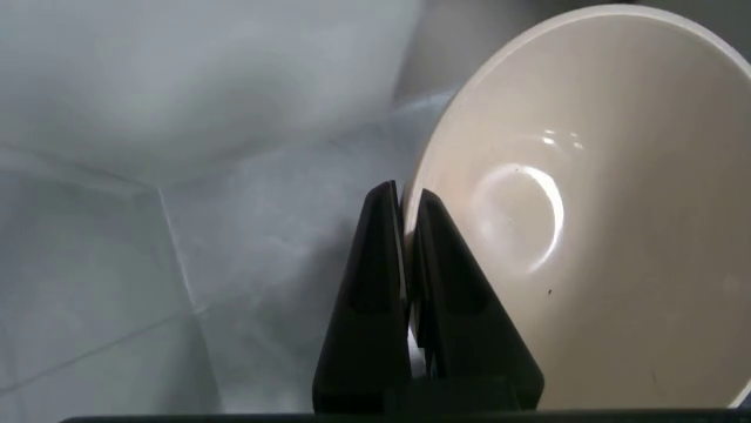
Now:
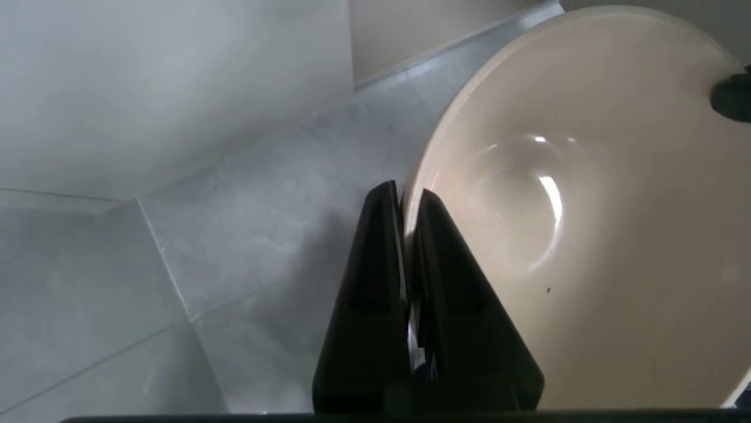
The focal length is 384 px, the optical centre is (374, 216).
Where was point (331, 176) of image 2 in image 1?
[347, 187]
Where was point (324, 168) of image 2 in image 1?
[341, 179]
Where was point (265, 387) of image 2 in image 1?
[262, 386]
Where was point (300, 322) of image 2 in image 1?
[304, 325]
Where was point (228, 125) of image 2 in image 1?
[269, 127]
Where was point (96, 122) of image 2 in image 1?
[165, 111]
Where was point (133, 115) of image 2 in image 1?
[197, 109]
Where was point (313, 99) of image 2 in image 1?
[348, 113]
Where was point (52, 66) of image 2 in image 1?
[157, 57]
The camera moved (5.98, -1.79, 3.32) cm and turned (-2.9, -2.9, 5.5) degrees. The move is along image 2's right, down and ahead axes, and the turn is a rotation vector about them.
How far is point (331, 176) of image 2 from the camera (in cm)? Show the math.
Match in image 1: (347, 187)
Lens distortion: small
Without the rotation = (347, 187) rotated by (2.9, 2.9, -5.5) degrees = (363, 169)
Shift in x = 363 − 331 = 32 px
Pixels from centre = 363 − 374 = -11 px
Depth = (focal length × move right − pixels from centre × move ahead) / shift = (384 × 5.98 − (-11) × 3.32) / 32 = (2296.32 − (-36.52)) / 32 = 2332.84 / 32 = 72.9 cm
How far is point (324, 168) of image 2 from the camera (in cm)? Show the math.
Match in image 1: (341, 179)
Lens distortion: small
Without the rotation = (341, 179) rotated by (2.9, 2.9, -5.5) degrees = (356, 162)
Shift in x = 356 − 324 = 32 px
Pixels from centre = 356 − 374 = -18 px
Depth = (focal length × move right − pixels from centre × move ahead) / shift = (384 × 5.98 − (-18) × 3.32) / 32 = (2296.32 − (-59.76)) / 32 = 2356.08 / 32 = 73.6 cm
